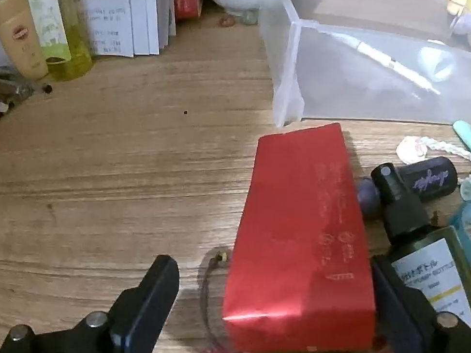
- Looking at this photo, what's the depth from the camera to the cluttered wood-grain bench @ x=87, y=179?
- Around 16.3 cm.
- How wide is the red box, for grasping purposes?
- That'd be about 5.3 cm.
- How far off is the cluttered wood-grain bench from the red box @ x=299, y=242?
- approx 13.8 cm
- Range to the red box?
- Depth: 11.5 cm.
